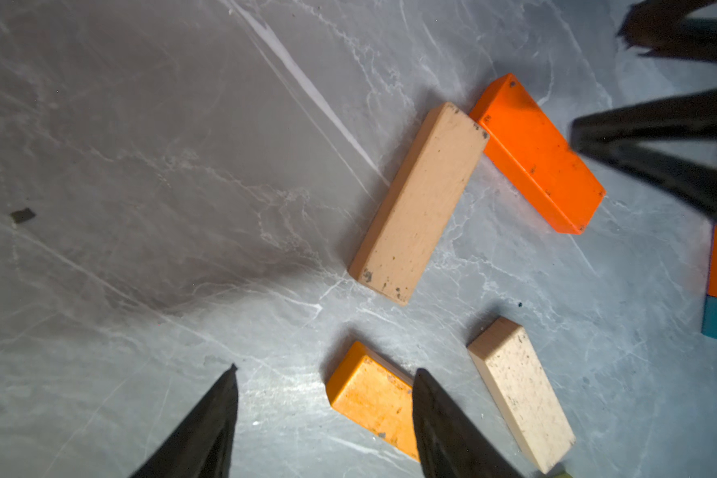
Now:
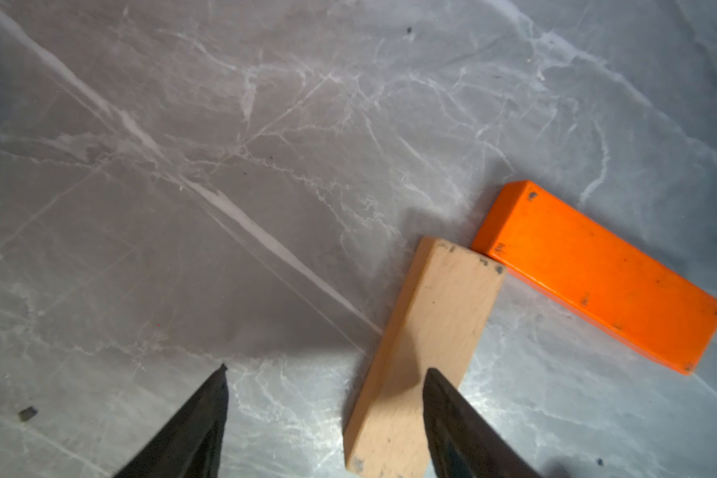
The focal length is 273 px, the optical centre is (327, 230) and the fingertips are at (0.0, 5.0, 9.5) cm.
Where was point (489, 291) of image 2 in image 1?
[476, 150]
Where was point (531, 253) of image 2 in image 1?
[506, 127]
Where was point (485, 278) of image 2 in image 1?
[475, 139]
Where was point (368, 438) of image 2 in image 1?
[376, 257]
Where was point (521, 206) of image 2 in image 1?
[504, 90]
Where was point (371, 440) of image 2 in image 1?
[380, 257]
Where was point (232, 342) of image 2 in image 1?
[262, 173]
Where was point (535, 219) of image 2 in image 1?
[511, 102]
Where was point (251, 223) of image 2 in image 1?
[293, 65]
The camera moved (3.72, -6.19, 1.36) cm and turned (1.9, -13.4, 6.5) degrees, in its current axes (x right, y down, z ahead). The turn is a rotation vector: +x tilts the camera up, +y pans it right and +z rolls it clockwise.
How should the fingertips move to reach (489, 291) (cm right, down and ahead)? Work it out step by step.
Same point in image 1: (476, 150)
Lens distortion: small
Without the rotation = (476, 150) rotated by (-1.9, 13.4, -6.5) degrees = (558, 124)
Disparity in y = 124 − 291 = -167 px
Pixels from centre = 124 − 230 = -106 px
Depth = (focal length × move down − pixels from centre × move ahead) ÷ disparity = (273 × (-6.19) − (-106) × 1.36) ÷ (-167) = (-1689.87 − (-144.16)) ÷ (-167) = -1545.71 ÷ (-167) = 9.3 cm
Right of the camera = (x − centre x) × depth ÷ focal length = (489 − 327) × 9.3 ÷ 273 = 5.5 cm
Down from the camera = (y − centre y) × depth ÷ focal length = (291 − 230) × 9.3 ÷ 273 = 2.1 cm
Offset = (right, down, depth) − fingertips = (5.5, 2.1, 9.3) − (0.0, 5.0, 9.5) = (5.5, -2.9, -0.2) cm
Would closing now pinch that exact spot? no
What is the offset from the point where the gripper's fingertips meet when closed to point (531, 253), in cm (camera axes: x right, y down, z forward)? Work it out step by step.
Same point in image 1: (506, 127)
Lens distortion: small
Without the rotation = (506, 127) rotated by (-1.9, 13.4, -6.5) degrees = (596, 90)
Disparity in y = 90 − 253 = -163 px
Pixels from centre = 90 − 230 = -140 px
Depth = (focal length × move down − pixels from centre × move ahead) ÷ disparity = (273 × (-6.19) − (-140) × 1.36) ÷ (-163) = (-1689.87 − (-190.4)) ÷ (-163) = -1499.47 ÷ (-163) = 9.2 cm
Right of the camera = (x − centre x) × depth ÷ focal length = (531 − 327) × 9.2 ÷ 273 = 6.9 cm
Down from the camera = (y − centre y) × depth ÷ focal length = (253 − 230) × 9.2 ÷ 273 = 0.8 cm
Offset = (right, down, depth) − fingertips = (6.9, 0.8, 9.2) − (0.0, 5.0, 9.5) = (6.9, -4.2, -0.3) cm
Would closing now pinch that exact spot? no
